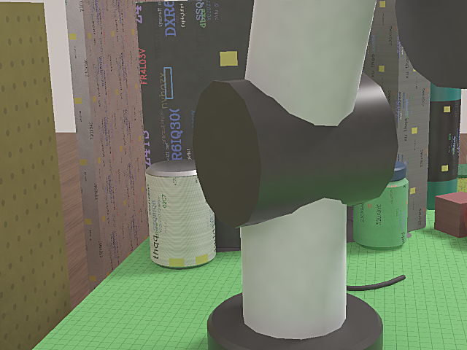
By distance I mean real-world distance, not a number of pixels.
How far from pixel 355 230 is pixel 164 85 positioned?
27.9cm

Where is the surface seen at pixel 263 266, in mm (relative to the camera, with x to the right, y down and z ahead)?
(22, 68, 516)

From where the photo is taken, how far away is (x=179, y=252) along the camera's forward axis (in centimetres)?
75.7

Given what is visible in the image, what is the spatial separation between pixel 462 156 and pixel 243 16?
400.5 cm

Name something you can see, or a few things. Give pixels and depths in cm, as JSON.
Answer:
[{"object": "cube", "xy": [451, 214], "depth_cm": 84.7}, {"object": "jar", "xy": [384, 216], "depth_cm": 79.0}]

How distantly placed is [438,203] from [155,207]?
1.166 ft

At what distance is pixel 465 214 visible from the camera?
814 millimetres

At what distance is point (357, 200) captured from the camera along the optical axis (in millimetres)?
524

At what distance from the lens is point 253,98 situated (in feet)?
1.532

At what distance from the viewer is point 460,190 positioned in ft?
3.414

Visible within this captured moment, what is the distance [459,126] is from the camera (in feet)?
3.128

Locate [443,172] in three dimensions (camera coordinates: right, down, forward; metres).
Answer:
(0.286, -0.003, 0.950)

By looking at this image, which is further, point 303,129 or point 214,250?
point 214,250

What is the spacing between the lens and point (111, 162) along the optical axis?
6.629ft

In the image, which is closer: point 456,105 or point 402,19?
point 402,19

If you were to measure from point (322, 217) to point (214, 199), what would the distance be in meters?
0.082

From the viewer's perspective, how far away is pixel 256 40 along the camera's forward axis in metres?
0.471

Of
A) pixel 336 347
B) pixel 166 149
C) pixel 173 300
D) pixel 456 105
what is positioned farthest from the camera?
pixel 456 105
